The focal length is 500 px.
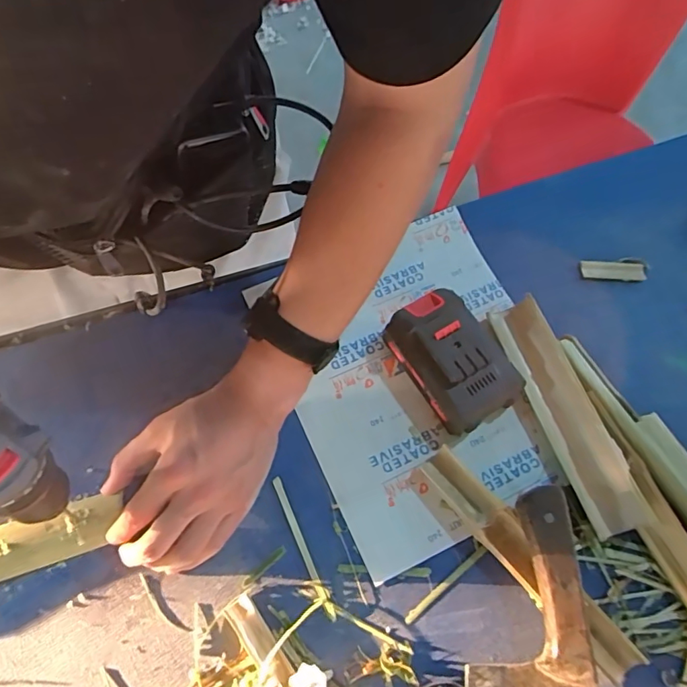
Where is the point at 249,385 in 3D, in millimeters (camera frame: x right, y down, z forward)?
(-71, 32, 381)

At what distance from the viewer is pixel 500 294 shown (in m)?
0.487

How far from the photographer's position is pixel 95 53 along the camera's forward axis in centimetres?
19.1

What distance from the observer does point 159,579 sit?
15.04 inches

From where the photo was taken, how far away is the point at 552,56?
49.88 inches

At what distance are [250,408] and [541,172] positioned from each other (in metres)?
1.282

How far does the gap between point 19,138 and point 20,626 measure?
34.5cm

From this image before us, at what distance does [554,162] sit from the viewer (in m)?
1.327

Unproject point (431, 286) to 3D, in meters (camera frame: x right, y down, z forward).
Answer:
(0.085, -0.056, 0.491)

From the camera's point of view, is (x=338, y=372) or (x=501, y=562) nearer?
(x=501, y=562)

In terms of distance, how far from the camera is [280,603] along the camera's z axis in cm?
37.7

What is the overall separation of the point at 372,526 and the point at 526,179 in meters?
1.318

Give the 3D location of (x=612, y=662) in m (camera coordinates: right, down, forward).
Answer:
(0.194, 0.230, 0.363)

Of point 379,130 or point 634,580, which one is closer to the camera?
point 379,130

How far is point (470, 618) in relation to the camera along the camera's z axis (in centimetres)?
37.9

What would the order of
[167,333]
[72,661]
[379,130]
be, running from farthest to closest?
[167,333] > [72,661] > [379,130]

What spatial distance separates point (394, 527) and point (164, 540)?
172 millimetres

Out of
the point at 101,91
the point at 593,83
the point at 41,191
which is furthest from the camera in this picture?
the point at 593,83

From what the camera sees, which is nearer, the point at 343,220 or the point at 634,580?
the point at 343,220

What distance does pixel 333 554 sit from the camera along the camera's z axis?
0.391 meters

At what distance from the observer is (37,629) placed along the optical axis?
14.50 inches

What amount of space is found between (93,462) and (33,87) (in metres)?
0.306

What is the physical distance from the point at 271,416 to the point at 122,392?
147 mm
